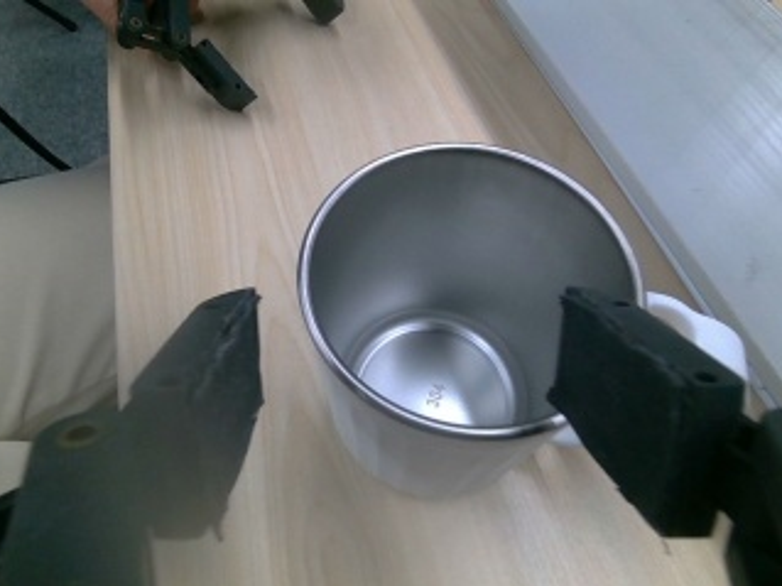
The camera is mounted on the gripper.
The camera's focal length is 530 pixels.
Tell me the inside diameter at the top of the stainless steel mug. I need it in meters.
0.08 meters
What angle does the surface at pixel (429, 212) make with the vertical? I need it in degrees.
14 degrees
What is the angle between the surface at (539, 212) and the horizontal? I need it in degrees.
74 degrees
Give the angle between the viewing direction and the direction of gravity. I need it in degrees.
30 degrees
